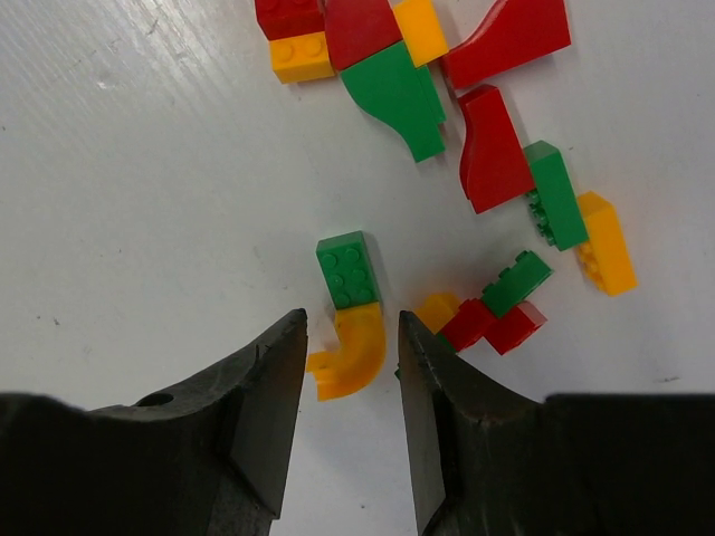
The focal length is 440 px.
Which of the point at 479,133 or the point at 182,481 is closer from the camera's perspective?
the point at 182,481

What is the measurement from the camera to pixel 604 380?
181 millimetres

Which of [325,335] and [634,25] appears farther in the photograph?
[325,335]

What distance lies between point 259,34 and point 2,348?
167 millimetres

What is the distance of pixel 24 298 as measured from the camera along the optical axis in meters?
0.17

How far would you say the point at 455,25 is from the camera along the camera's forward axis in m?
0.12

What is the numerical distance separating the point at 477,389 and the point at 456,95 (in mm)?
90

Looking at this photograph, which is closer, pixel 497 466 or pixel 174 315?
pixel 497 466

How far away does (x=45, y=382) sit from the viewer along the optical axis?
188 mm

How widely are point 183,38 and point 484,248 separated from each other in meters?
0.12

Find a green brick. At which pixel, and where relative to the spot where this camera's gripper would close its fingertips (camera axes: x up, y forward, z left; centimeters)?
(349, 269), offset (1.7, 0.2, 0.1)

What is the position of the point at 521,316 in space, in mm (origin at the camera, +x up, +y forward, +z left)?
(-17, 146, -52)

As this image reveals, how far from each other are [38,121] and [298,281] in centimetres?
9.9

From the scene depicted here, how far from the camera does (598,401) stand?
1.35 inches

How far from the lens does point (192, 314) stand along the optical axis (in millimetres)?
171

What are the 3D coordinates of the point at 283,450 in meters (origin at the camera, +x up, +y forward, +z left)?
(-0.047, 0.111, 0.021)

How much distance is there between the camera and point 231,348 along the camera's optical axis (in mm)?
178

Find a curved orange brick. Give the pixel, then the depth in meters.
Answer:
(352,355), 0.154 meters

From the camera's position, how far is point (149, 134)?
0.14 meters
